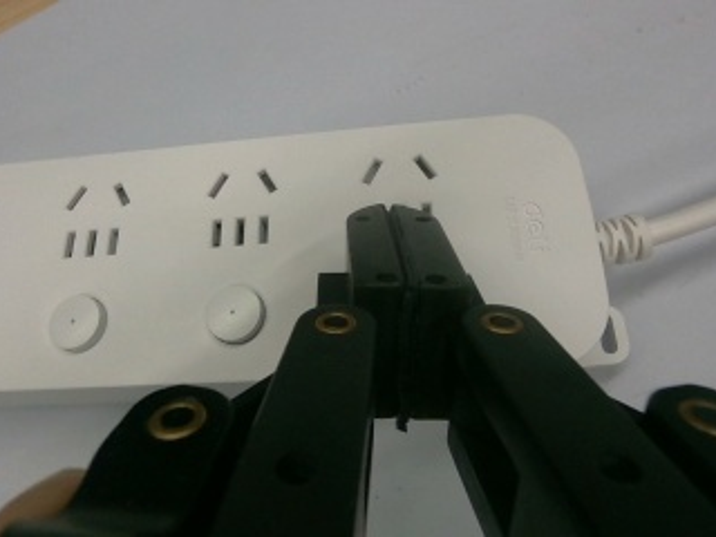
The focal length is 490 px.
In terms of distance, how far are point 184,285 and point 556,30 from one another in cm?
15.6

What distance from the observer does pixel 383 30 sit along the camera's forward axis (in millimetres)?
185

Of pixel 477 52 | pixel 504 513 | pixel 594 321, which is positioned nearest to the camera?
pixel 504 513

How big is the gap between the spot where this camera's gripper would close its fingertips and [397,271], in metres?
0.031

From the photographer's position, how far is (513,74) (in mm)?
171

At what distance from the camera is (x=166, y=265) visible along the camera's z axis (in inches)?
4.98

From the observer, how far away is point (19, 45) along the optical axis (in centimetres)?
20.9

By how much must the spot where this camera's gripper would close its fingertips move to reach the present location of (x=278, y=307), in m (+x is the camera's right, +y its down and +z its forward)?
(-0.029, 0.003, 0.007)

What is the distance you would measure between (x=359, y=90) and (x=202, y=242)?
3.41 inches

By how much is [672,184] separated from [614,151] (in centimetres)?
2.0

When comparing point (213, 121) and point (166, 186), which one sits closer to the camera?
point (166, 186)

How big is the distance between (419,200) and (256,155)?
0.156 feet

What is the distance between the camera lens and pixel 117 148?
7.17 inches

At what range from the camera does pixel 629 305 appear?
0.458 feet

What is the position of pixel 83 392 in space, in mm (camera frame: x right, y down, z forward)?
(-69, 32, 121)

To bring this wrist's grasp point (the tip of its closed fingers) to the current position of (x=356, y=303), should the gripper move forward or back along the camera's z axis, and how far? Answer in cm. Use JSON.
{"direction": "back", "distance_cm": 3.2}

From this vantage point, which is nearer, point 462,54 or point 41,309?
point 41,309

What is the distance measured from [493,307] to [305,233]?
60mm

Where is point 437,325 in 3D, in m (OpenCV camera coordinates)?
(0.013, 0.009, 0.080)

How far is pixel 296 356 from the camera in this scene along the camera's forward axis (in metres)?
0.067

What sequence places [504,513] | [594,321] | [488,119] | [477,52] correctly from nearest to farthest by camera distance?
[504,513] < [594,321] < [488,119] < [477,52]

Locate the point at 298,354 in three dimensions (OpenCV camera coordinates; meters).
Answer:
(-0.008, 0.012, 0.068)

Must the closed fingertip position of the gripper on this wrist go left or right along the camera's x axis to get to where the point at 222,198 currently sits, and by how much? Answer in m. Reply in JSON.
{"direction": "left", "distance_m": 0.046}

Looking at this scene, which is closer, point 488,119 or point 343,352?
point 343,352

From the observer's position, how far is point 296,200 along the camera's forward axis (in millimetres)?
129

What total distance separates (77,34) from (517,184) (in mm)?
199

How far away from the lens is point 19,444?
147 mm
